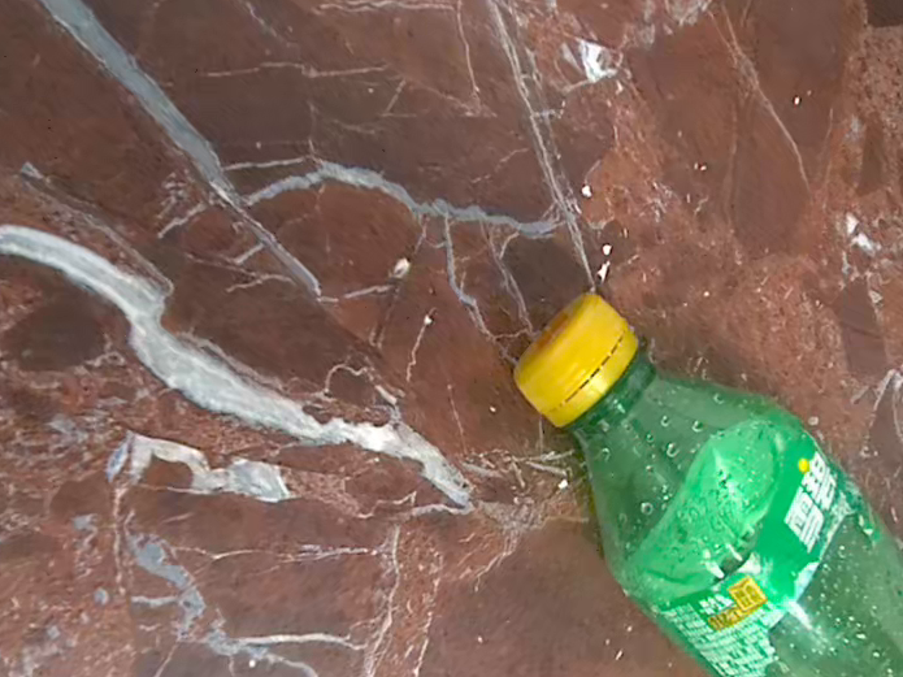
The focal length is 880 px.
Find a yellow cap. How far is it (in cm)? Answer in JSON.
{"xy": [586, 344], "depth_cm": 20.7}
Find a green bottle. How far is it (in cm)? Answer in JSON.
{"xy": [759, 562], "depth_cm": 20.6}
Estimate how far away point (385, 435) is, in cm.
21.1
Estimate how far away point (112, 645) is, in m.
0.181
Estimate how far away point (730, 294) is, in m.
0.267
